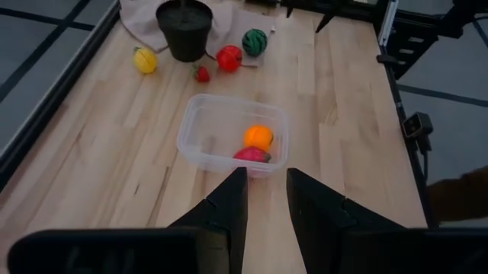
Taking x to grow rightward, would the offset dx = x_object - x_centre for the lemon be positive or negative? negative
After mirroring the image horizontally, which of the two has the smaller x coordinate, the lemon or the pink-red fruit at (252, 155)? the pink-red fruit
